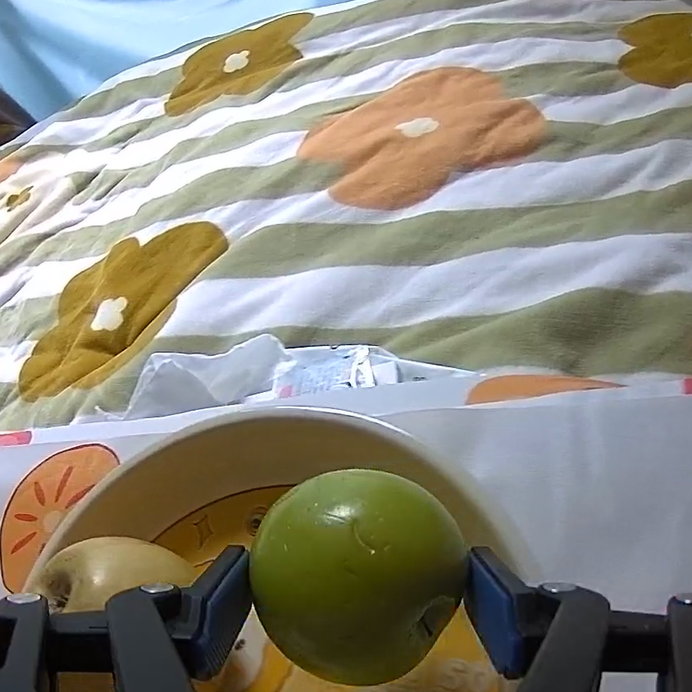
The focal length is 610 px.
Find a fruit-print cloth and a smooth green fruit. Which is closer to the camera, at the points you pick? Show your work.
Fruit-print cloth: pixel (633, 469), depth ≈ 19.9 cm
Smooth green fruit: pixel (358, 575), depth ≈ 11.6 cm
Depths: 11.6 < 19.9
Closer: smooth green fruit
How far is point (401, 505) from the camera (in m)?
0.124
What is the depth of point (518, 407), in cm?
22.8
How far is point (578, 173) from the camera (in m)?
0.539
